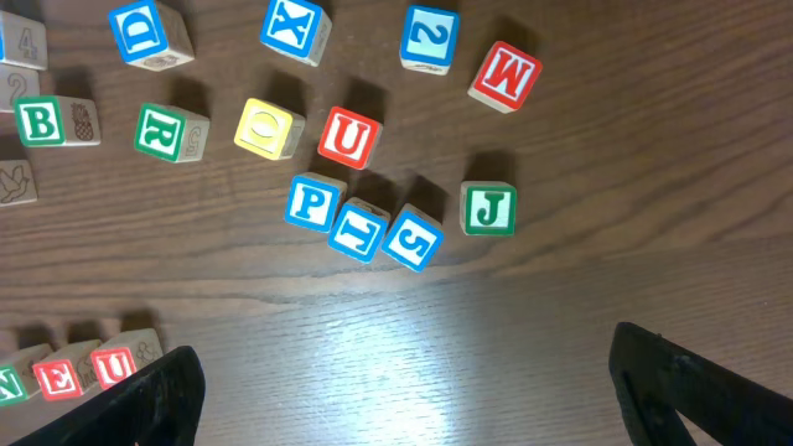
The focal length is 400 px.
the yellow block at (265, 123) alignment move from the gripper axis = left: 0.078 meters, up: 0.024 meters
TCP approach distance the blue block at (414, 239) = 0.151 meters
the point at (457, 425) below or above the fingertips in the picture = below
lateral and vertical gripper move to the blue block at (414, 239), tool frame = right: 0.013 meters, down: 0.043 meters
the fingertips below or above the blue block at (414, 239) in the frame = below
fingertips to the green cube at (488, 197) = 0.165 meters
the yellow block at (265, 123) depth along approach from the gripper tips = 0.172 meters
